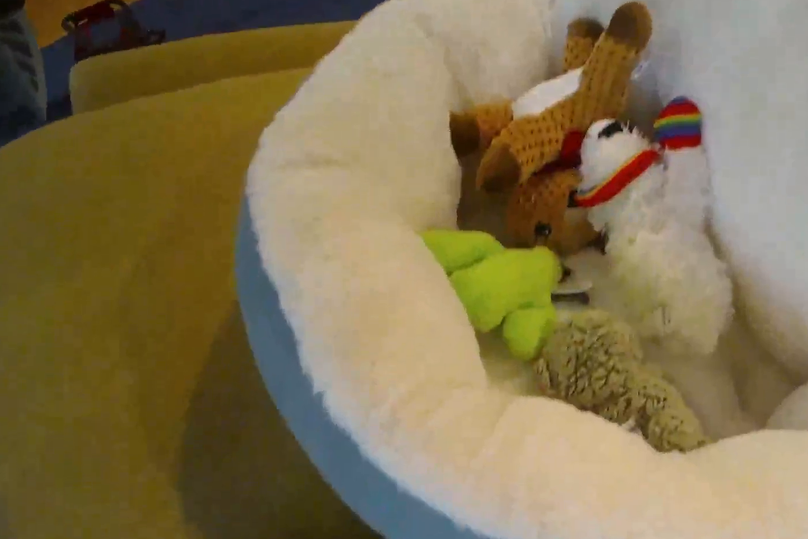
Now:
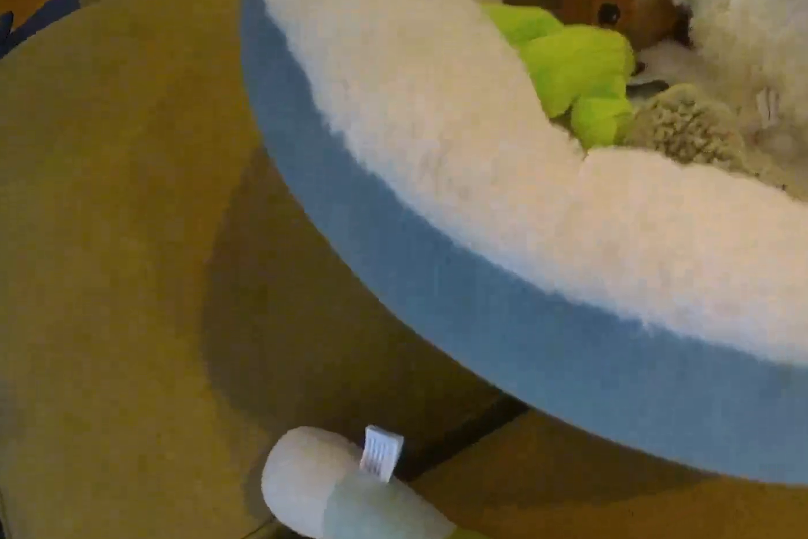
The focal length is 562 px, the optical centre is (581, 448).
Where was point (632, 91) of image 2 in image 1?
[556, 299]
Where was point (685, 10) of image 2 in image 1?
[603, 235]
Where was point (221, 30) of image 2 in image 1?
[207, 174]
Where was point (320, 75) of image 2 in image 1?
[306, 339]
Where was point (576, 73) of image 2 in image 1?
[509, 294]
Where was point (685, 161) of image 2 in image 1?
[590, 372]
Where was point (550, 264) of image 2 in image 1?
[465, 510]
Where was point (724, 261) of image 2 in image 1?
[585, 511]
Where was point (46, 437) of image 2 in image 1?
out of view
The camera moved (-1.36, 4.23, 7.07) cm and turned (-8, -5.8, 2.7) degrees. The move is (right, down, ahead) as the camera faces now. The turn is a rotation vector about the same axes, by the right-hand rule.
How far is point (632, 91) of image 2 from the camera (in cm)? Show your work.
Same point in image 1: (556, 299)
Lens distortion: too large to triangulate
Estimated depth ≈ 29.6 cm
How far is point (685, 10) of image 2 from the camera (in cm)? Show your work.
Same point in image 1: (603, 235)
Lens distortion: too large to triangulate
Estimated depth ≈ 28.4 cm
